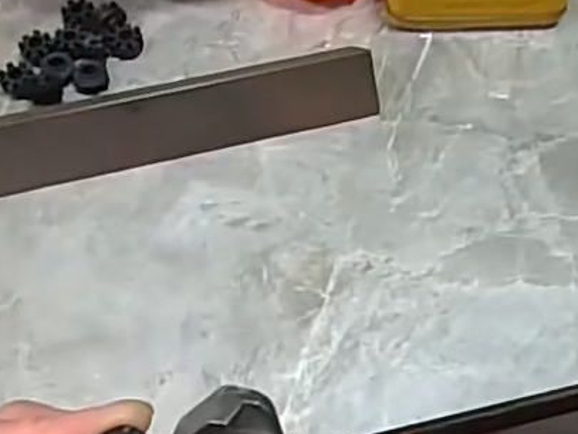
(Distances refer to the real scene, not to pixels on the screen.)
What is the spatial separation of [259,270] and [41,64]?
0.567ft

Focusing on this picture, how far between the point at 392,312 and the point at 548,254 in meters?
0.091

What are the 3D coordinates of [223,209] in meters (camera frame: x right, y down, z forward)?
(-0.034, -0.004, 0.438)

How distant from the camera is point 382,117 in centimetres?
47.1

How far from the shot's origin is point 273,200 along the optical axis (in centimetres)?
44.1

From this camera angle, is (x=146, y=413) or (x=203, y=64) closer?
(x=146, y=413)

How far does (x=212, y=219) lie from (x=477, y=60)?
0.190 metres

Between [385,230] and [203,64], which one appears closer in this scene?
[385,230]

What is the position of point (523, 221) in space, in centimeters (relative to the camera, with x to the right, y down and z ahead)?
(12.5, 0.2, 44.3)

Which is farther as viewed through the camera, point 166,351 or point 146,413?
point 166,351

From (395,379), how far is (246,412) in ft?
0.683

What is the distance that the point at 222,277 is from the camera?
41.8 cm

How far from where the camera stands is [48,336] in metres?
0.400

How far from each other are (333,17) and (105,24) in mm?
136

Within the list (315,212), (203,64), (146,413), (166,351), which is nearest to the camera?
(146,413)

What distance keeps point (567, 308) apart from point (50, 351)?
25.6 cm

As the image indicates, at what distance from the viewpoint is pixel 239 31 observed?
1.636 ft

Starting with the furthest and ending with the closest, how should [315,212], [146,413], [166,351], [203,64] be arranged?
[203,64] → [315,212] → [166,351] → [146,413]

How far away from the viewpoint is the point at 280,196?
44.2 centimetres

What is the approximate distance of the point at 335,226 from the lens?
0.435 metres

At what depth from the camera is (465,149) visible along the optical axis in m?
0.463

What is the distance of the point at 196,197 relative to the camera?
44.1cm

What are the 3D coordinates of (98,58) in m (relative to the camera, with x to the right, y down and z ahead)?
(-0.108, -0.090, 0.472)
